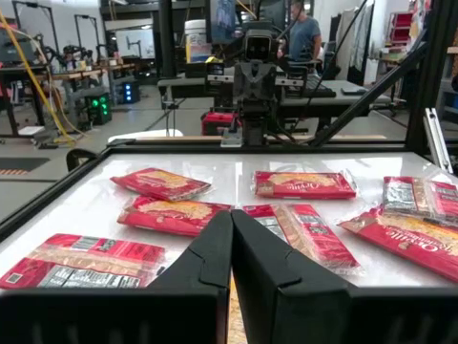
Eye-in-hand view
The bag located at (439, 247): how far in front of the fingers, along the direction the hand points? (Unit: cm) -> 20.1 centimetres
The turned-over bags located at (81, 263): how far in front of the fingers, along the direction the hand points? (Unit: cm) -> 20.1 centimetres
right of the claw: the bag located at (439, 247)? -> yes
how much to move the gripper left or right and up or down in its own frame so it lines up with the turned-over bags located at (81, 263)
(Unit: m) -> 0.150 metres to the left, 0.160 metres down
